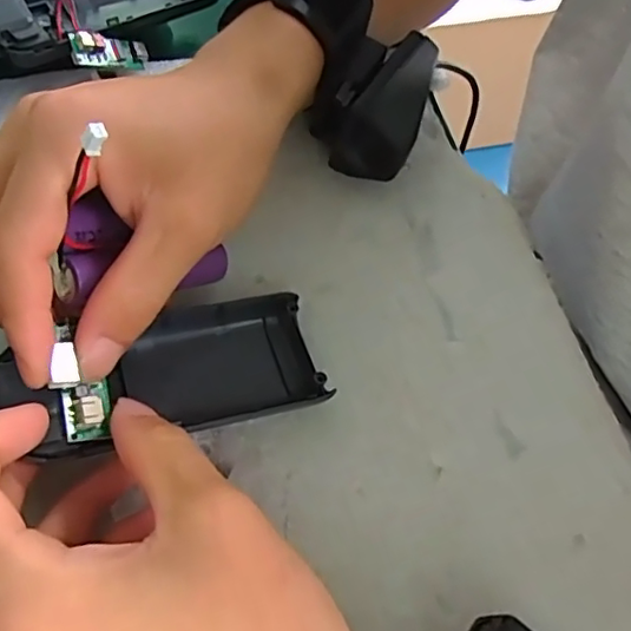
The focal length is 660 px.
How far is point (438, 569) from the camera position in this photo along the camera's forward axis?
8.63 inches

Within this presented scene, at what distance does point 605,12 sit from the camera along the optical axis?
11.87 inches

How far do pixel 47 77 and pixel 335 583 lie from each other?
245 millimetres

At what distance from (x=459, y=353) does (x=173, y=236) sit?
0.12 meters

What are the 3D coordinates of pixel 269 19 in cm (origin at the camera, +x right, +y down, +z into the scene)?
(-1.8, -11.1, 23.9)

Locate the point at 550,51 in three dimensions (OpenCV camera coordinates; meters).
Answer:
(0.110, -0.127, 0.326)

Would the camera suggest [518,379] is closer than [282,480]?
No

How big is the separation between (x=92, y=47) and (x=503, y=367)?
0.21 m

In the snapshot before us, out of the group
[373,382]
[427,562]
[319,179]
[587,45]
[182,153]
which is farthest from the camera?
[587,45]

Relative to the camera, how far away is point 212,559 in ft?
0.49

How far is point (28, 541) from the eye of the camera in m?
0.14

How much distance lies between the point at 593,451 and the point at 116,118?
19.2 centimetres

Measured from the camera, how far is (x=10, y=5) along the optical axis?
0.27 meters

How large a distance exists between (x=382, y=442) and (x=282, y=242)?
0.09 metres

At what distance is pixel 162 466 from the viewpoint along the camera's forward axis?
0.561 feet

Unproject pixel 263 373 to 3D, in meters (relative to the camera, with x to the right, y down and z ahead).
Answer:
(-0.019, 0.020, 0.232)

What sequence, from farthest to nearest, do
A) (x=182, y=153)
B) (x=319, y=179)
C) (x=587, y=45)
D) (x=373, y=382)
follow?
(x=587, y=45)
(x=319, y=179)
(x=373, y=382)
(x=182, y=153)

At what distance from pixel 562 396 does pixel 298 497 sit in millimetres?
101

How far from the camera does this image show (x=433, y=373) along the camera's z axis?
0.25m

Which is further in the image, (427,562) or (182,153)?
(427,562)

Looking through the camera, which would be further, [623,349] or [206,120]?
[623,349]

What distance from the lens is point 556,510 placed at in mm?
233

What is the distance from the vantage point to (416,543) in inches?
8.77
